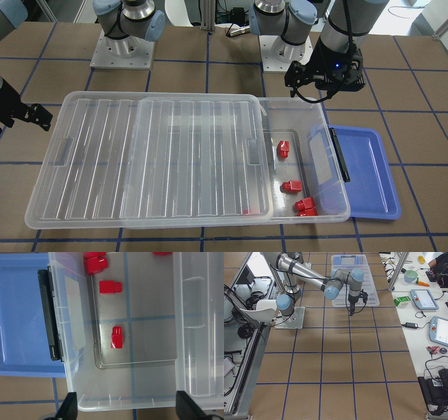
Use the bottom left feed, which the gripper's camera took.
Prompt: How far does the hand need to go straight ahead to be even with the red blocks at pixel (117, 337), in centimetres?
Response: 27.5 centimetres from the fingertips.

